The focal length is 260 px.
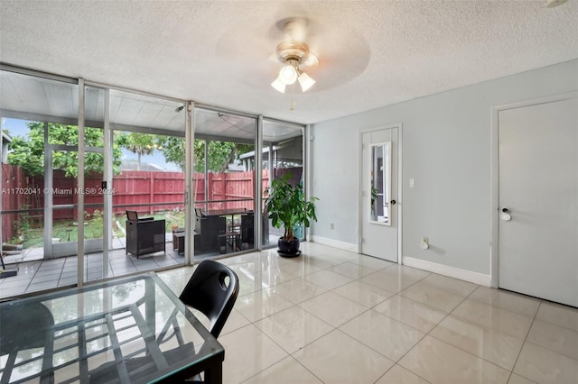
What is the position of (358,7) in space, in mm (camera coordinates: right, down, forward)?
(490, -1294, 1805)

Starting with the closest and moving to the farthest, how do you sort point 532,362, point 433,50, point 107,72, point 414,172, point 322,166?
point 532,362, point 433,50, point 107,72, point 414,172, point 322,166

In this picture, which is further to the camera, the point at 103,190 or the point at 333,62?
the point at 103,190

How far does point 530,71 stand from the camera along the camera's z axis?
280 cm

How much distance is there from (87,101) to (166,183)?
1378 millimetres

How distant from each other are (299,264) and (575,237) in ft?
10.2

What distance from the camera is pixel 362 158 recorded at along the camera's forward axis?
14.7ft

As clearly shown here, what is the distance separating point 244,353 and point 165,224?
9.42 ft

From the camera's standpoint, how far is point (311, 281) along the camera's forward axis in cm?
326

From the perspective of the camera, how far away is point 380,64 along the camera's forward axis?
2662 millimetres

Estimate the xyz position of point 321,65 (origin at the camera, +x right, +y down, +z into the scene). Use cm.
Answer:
(34, -130, 263)

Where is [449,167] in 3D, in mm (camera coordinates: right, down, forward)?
(2124, -329, 3412)

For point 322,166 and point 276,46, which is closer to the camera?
point 276,46

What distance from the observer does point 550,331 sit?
7.08 ft

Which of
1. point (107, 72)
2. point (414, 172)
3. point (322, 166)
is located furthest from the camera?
point (322, 166)

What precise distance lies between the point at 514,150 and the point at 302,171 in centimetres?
340

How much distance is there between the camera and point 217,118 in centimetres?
436

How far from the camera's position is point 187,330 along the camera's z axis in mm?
1023

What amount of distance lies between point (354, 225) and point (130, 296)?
3.83m

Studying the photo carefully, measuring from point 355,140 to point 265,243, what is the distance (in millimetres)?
2565

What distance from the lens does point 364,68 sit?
8.97ft

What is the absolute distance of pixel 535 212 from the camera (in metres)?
2.79
